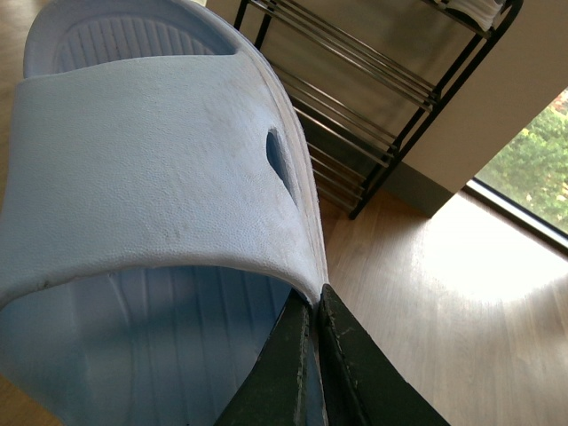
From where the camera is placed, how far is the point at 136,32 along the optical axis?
126 millimetres

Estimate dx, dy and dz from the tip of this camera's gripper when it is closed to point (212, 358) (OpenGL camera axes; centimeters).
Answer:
(-3.5, -3.2, -3.5)

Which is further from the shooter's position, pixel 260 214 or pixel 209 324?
pixel 209 324

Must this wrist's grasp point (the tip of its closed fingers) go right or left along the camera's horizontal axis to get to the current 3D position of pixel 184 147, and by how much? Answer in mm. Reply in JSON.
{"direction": "left", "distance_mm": 30}

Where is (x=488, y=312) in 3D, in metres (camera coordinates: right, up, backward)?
(0.533, -0.250, -0.914)

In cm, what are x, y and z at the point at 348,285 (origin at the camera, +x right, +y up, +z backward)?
(14.1, -15.0, -77.8)

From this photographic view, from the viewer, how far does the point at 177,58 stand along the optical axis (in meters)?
0.094

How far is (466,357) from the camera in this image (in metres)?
0.781

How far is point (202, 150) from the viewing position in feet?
0.266

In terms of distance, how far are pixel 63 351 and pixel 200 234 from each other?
0.311ft

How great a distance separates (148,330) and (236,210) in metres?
0.089

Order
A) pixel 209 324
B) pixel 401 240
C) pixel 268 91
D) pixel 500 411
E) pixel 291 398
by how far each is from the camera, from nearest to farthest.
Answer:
pixel 291 398, pixel 268 91, pixel 209 324, pixel 500 411, pixel 401 240

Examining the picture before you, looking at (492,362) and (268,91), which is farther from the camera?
(492,362)

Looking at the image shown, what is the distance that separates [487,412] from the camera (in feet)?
2.325

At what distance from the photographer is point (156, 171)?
0.075m

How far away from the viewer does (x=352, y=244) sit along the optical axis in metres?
0.869

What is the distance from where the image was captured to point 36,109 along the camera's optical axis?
0.089 m

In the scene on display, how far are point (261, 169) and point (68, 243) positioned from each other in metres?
0.045

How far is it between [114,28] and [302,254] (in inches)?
4.25

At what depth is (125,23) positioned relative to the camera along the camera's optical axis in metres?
0.124

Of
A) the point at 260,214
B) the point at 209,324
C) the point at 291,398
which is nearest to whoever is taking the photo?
the point at 291,398

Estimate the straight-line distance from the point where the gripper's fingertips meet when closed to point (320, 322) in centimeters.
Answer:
1.5

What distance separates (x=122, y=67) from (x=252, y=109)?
0.035 metres

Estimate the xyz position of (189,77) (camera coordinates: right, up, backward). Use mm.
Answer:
(-25, 36, -91)

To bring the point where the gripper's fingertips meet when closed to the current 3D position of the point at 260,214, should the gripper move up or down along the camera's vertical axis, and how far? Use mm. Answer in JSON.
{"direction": "up", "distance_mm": 23}

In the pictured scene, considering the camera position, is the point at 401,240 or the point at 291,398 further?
the point at 401,240

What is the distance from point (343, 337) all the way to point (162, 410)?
0.300ft
